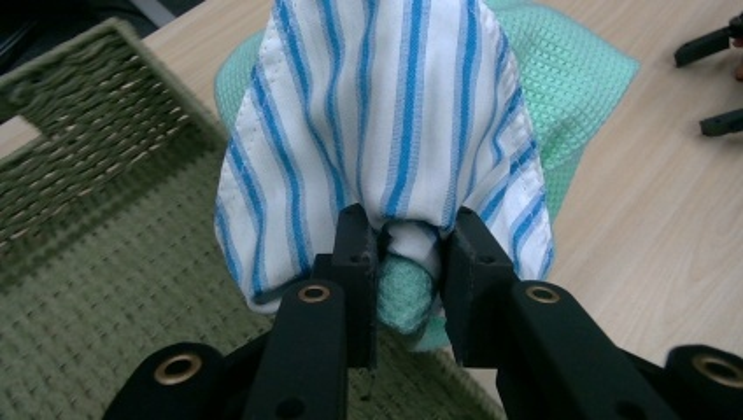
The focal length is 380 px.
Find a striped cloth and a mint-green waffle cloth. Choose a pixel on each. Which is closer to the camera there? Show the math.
Striped cloth: pixel (382, 125), depth ≈ 8.4 cm
Mint-green waffle cloth: pixel (577, 72), depth ≈ 10.6 cm
Comparison: 8.4 < 10.6
Closer: striped cloth
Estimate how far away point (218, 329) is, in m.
0.276
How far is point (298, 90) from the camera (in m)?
0.104
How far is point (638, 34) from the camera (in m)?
0.394
